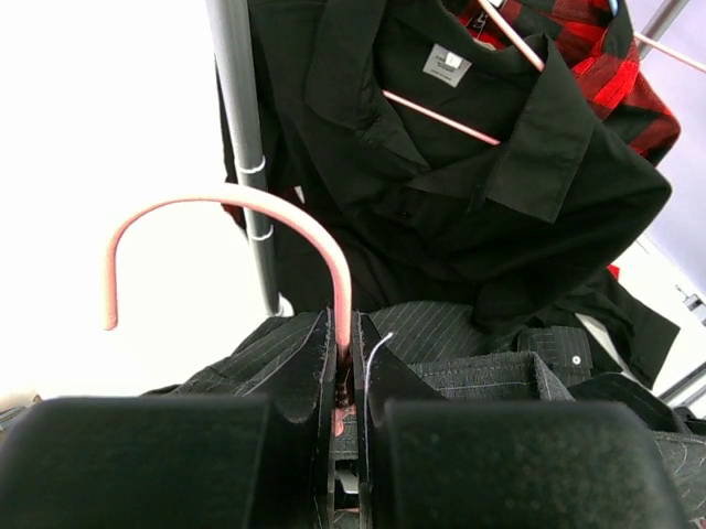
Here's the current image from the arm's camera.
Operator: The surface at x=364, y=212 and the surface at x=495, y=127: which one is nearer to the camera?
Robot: the surface at x=495, y=127
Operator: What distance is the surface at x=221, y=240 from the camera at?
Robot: 67.1 centimetres
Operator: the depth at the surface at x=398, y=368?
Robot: 9.5 centimetres
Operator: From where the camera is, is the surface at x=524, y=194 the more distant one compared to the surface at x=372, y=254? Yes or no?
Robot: no
